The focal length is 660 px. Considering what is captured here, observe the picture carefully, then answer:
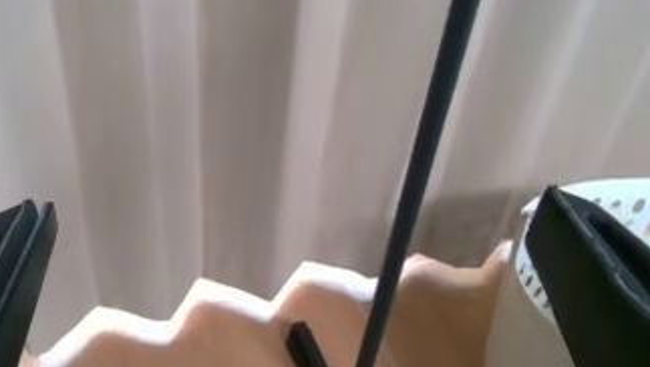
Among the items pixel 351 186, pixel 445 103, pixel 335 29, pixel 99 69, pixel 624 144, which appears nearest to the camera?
pixel 445 103

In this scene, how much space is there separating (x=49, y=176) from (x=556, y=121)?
802mm

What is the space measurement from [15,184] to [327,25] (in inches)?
17.45

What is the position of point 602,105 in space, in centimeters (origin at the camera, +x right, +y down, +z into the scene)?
(45.0, -12.4, 116.0)

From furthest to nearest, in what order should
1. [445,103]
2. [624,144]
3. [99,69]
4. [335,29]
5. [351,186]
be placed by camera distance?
1. [624,144]
2. [351,186]
3. [335,29]
4. [99,69]
5. [445,103]

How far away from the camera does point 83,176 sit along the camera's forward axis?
33.65 inches

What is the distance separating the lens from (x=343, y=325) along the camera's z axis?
3.724 ft

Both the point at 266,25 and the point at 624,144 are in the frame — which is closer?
the point at 266,25

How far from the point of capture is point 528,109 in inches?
42.85

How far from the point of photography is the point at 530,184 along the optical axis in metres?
1.216

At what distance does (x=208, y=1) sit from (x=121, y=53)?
0.429 feet

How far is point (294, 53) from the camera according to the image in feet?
2.800

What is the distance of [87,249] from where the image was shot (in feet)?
3.057

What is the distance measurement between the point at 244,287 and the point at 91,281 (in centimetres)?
25.9

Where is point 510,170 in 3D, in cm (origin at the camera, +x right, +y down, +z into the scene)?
(30.9, -2.0, 117.1)

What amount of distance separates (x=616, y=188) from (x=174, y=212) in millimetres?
645

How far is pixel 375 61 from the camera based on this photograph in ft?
3.130

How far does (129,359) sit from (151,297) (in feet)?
0.384

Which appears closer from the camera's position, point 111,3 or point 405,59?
point 111,3

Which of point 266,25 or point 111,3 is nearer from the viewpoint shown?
point 111,3

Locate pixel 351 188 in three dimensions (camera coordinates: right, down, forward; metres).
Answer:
(0.039, 0.009, 1.087)

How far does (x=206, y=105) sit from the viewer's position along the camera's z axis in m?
0.892

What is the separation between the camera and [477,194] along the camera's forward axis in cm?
118.9
